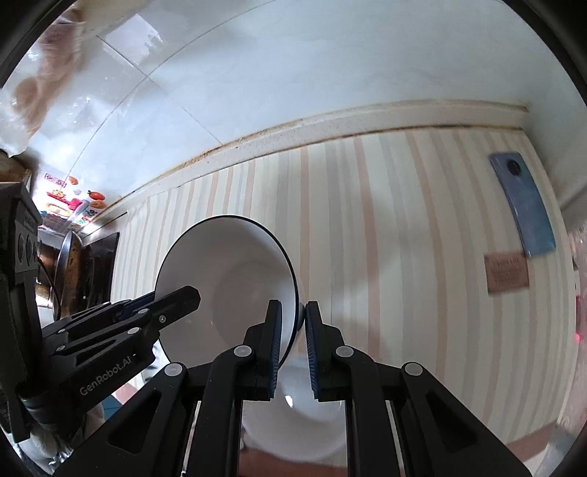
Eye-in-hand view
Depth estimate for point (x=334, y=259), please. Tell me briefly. The image puts point (x=334, y=259) at a depth of 10.6 inches.
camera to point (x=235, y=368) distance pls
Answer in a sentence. The distance between the camera and point (x=235, y=368) comes out to 2.6 inches.
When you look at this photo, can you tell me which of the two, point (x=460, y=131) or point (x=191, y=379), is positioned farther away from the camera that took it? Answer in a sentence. Depth comparison of point (x=460, y=131) and point (x=191, y=379): the farther is point (x=460, y=131).
